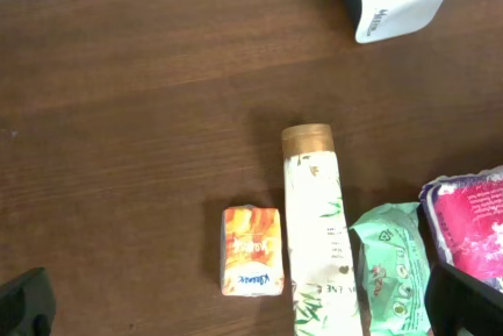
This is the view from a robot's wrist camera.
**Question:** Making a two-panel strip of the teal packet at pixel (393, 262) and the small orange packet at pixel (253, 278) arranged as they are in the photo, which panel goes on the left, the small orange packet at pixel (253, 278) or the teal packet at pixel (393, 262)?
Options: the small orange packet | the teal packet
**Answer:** the small orange packet

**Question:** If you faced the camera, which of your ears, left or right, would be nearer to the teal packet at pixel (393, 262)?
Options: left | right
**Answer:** left

